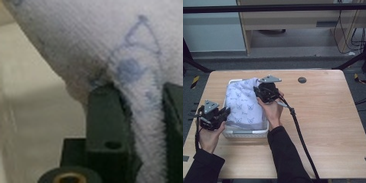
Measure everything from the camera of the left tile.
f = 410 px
Quick one: depth of the surface at x=58, y=2?
Answer:
10.9 cm
Taking depth into account, what's the distance between the surface at x=38, y=154 and the surface at x=58, y=2?
Answer:
15.0 cm
Please estimate how far the surface at x=58, y=23 lies from the surface at x=140, y=30.
Answer:
2.2 cm
I'm wondering how far the surface at x=25, y=4 is from the surface at x=120, y=107.
Answer:
4.7 cm
How far away from the viewer does the surface at x=58, y=23 sit?
Answer:
10.7 cm
For this image, determine the depth of the surface at x=25, y=4.
Answer:
11.8 cm
From where the camera stands, is the surface at x=140, y=30 or the surface at x=38, y=154 closer?
Answer:
the surface at x=140, y=30
